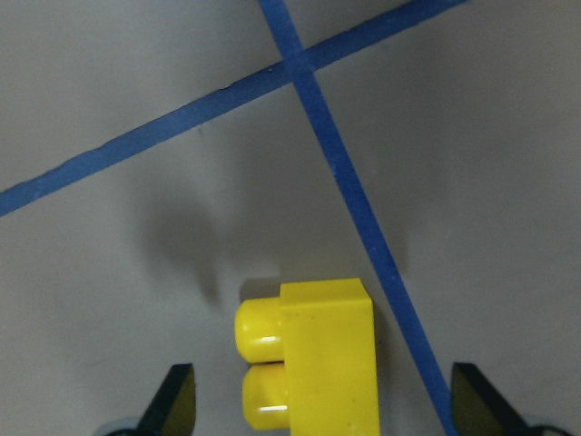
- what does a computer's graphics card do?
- it handles the work of drawing images and video so they can be shown on the screen.
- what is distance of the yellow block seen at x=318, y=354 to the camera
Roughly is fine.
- Around 0.17 m
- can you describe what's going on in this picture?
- a bright yellow block with two rounded knobs on its left side sits on a plain grey surface. two blue lines cross each other near the top, and one of them runs down past the block. dark gripper fingertips poke in at the bottom corners.
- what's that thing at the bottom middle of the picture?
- it's a yellow toy-like block with two rounded knobs sticking out of its left side.
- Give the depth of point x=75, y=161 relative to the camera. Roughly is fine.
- Around 0.19 m
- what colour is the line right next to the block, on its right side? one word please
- blue
